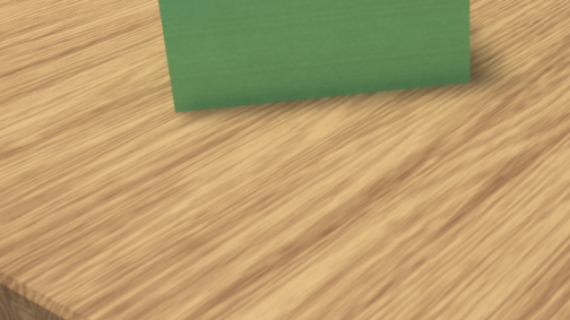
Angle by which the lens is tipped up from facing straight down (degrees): 64 deg
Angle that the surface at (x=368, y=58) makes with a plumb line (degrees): 0 deg
